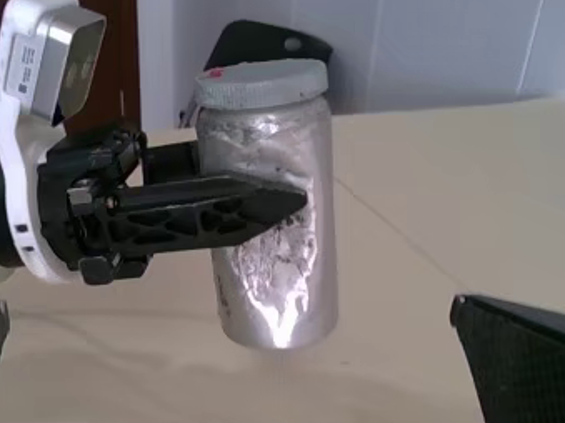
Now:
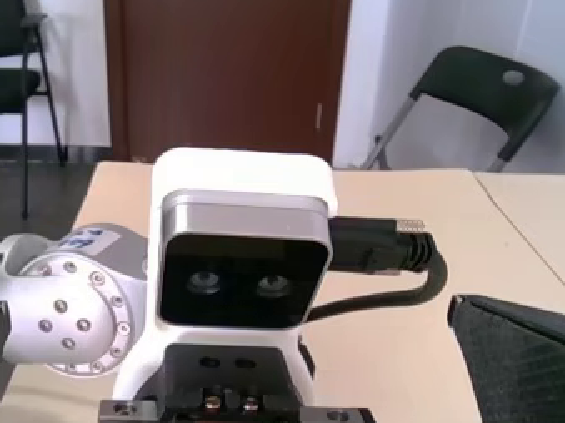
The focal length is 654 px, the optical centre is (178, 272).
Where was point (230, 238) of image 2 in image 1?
moved
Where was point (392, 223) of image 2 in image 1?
moved
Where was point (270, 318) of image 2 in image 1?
moved
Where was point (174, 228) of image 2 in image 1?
moved
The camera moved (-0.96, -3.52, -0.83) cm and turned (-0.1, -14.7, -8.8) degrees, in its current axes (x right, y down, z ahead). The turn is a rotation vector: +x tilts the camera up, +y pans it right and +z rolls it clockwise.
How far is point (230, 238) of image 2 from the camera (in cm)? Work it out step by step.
Same point in image 1: it moved, so can't triangulate
Estimated depth ≈ 14.8 cm
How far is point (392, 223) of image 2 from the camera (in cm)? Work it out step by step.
Same point in image 1: it moved, so can't triangulate
Estimated depth ≈ 17.1 cm
